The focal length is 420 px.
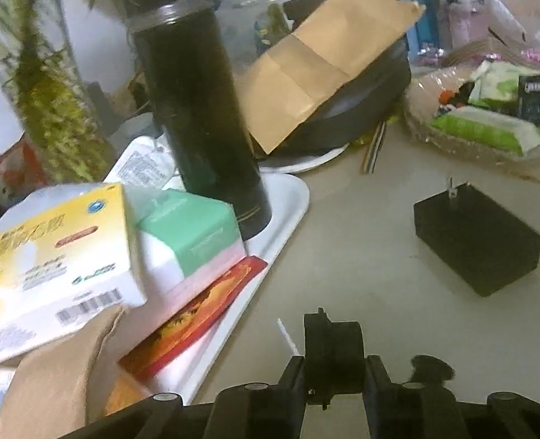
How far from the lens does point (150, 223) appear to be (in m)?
0.294

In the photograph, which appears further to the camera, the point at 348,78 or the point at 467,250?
the point at 348,78

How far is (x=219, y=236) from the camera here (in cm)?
29.3

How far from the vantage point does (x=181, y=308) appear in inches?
11.39

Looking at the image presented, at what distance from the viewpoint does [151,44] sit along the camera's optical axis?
26.6 cm

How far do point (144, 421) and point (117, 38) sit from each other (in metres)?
1.042

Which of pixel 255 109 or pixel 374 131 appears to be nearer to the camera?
pixel 255 109

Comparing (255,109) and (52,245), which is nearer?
(52,245)

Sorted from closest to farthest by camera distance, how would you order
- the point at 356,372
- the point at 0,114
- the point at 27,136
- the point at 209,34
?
the point at 356,372 → the point at 209,34 → the point at 27,136 → the point at 0,114

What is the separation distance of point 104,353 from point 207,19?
228 mm

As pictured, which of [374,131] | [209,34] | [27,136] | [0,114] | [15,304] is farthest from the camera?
[0,114]

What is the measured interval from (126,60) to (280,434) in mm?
1026

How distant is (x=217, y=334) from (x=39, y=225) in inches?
5.79

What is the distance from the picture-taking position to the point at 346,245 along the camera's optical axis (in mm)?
317

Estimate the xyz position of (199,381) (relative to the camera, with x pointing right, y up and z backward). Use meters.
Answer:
(-0.043, -0.091, -0.225)

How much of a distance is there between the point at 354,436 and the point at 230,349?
10.4 centimetres

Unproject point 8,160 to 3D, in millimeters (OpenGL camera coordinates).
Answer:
(-448, 112, -602)

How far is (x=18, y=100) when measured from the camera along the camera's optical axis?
307 millimetres

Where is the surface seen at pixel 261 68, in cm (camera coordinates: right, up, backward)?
(-1.1, 14.7, -38.8)

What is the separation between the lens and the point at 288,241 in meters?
0.340

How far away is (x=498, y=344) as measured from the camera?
20.6 centimetres

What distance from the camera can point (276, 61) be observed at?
15.19 inches

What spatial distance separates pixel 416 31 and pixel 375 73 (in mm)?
301
